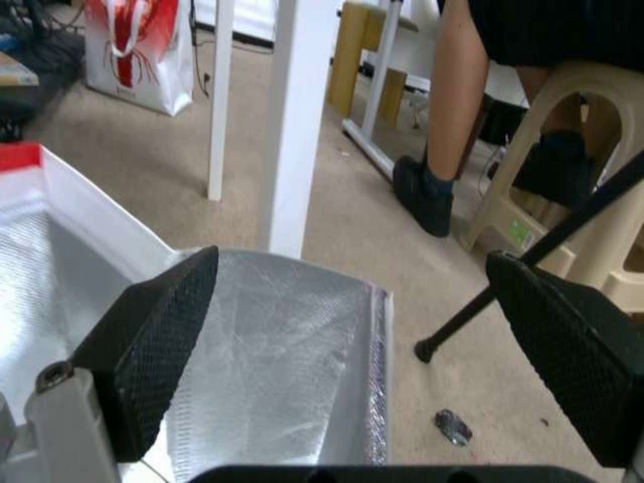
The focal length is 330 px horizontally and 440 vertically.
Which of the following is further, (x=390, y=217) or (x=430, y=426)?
(x=390, y=217)

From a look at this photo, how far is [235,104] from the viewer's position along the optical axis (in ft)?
4.654

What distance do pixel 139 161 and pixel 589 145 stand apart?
1218 millimetres

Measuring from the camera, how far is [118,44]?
3.384 feet

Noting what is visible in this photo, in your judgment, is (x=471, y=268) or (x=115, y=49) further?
(x=115, y=49)

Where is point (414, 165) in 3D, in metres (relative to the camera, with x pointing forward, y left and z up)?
(1.083, -0.304, 0.196)

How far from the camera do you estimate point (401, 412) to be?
500 mm

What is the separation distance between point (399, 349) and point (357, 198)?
1.633 ft

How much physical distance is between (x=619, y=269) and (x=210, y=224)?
897mm

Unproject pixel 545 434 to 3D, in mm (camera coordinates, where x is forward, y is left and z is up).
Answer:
(543, -371, -238)

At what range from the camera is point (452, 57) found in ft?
2.697

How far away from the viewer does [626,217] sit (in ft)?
2.194

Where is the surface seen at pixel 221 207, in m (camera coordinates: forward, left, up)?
(0.795, 0.248, 0.066)

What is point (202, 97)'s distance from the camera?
1372 mm

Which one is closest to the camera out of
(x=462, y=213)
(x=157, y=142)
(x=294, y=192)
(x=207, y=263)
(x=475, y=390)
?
(x=207, y=263)

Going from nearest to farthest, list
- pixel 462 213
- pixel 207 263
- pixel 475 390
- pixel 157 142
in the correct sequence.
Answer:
pixel 207 263, pixel 475 390, pixel 157 142, pixel 462 213

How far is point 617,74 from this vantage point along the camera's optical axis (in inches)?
26.31

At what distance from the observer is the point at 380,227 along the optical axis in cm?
93.1

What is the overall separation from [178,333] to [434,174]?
0.957 m

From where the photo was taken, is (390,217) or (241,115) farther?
(241,115)

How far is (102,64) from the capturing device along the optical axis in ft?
3.510

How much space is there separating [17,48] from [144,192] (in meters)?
0.605

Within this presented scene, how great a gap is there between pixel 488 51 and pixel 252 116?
2.947 ft
